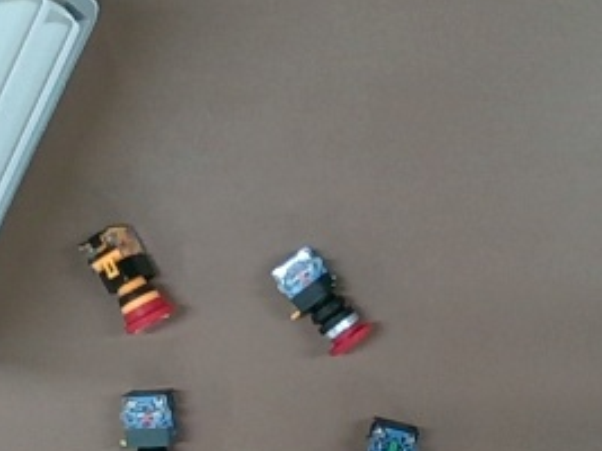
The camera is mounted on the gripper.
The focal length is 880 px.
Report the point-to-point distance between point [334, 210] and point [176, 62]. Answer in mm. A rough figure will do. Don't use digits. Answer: One hundred fifty-seven millimetres.
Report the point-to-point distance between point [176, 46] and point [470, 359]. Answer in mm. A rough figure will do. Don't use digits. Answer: Three hundred fourteen millimetres.
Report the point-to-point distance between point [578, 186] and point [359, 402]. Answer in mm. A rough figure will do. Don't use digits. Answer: Two hundred twenty-five millimetres.
